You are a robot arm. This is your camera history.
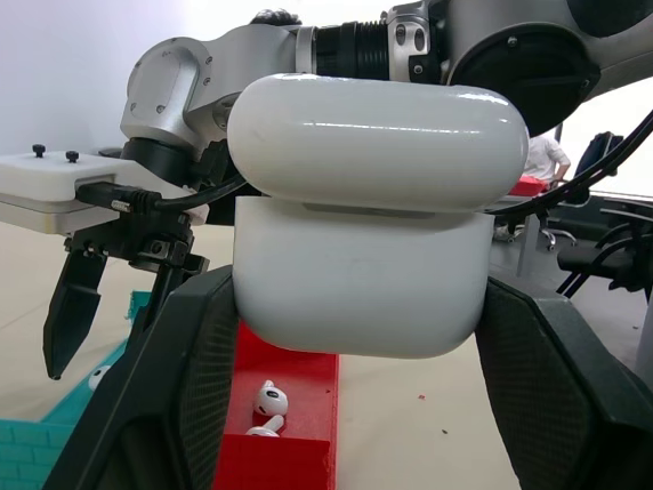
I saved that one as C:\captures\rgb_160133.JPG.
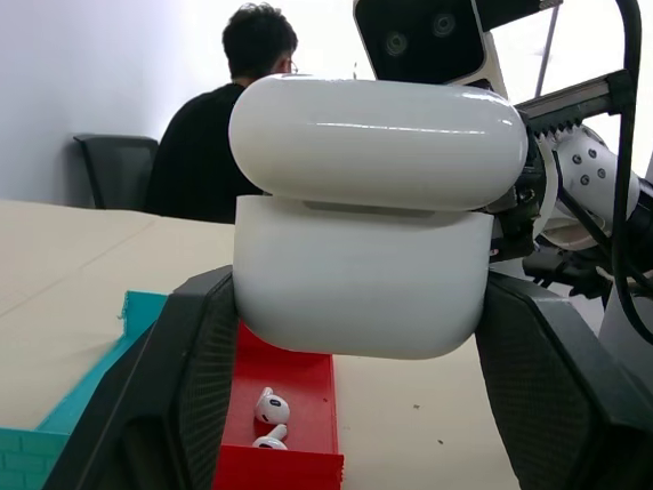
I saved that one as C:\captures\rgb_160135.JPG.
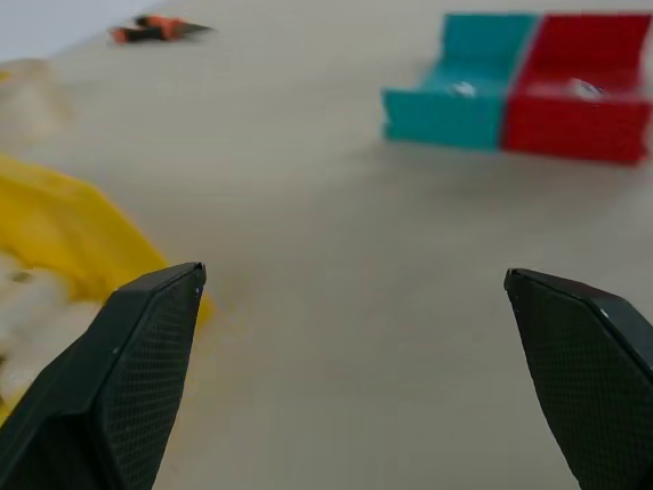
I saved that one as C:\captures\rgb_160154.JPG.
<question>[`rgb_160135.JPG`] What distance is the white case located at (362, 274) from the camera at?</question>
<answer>8.3 centimetres.</answer>
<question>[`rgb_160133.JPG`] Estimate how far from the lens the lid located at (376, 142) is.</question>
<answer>7.3 centimetres.</answer>
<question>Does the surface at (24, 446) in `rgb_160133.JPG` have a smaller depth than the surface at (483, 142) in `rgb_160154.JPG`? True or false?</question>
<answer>True.</answer>
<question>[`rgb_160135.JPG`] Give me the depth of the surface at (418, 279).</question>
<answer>8.3 centimetres.</answer>
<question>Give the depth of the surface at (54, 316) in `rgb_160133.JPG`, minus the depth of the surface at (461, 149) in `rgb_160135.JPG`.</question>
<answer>15.6 centimetres.</answer>
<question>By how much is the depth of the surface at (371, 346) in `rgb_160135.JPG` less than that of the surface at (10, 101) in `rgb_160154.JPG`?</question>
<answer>31.5 centimetres.</answer>
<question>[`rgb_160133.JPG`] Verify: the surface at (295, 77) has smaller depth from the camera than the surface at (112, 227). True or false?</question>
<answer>True.</answer>
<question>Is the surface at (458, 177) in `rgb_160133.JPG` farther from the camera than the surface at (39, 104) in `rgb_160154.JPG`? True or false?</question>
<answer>False.</answer>
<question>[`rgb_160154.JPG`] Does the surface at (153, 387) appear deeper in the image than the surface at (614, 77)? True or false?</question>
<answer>False.</answer>
